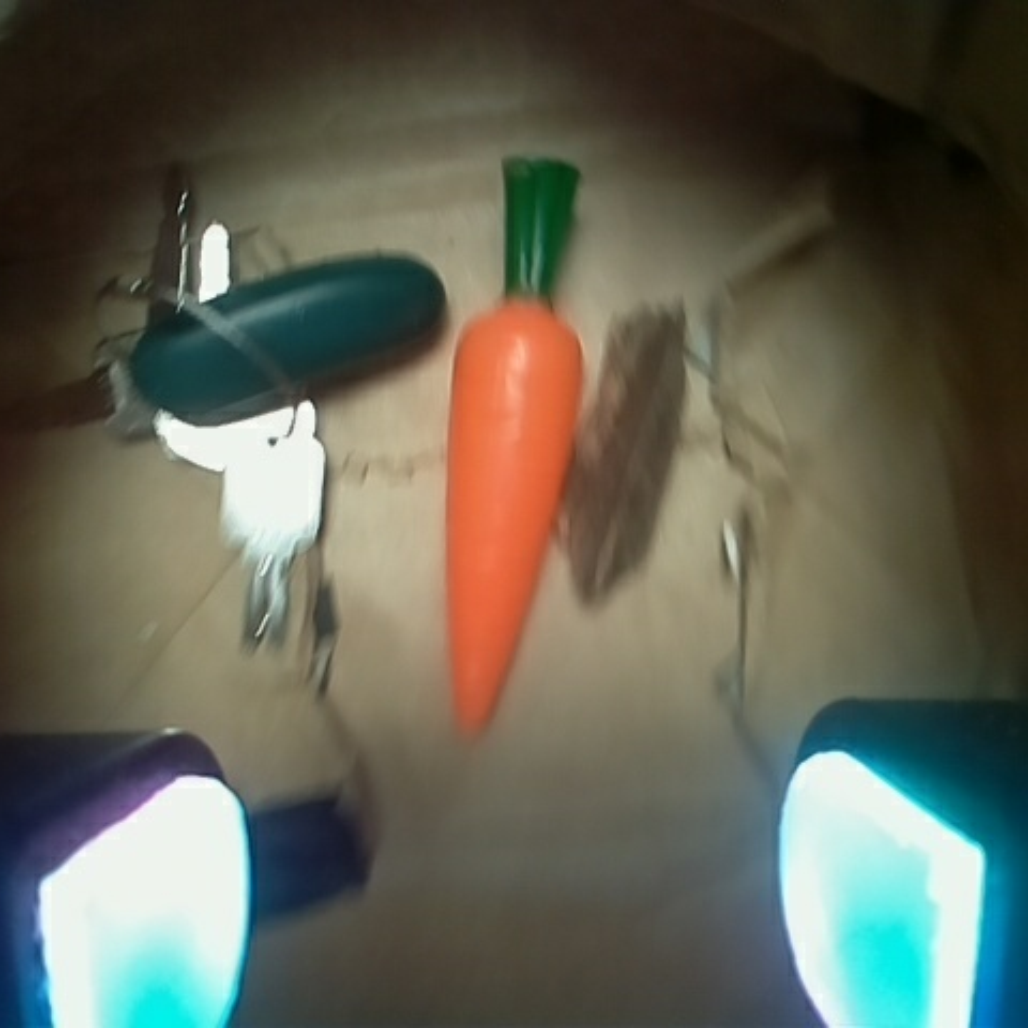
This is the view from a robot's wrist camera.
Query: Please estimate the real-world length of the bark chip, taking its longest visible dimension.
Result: 3 in
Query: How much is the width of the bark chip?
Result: 1 in
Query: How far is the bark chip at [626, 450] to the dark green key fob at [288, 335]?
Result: 3 in
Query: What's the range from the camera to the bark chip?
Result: 7 in
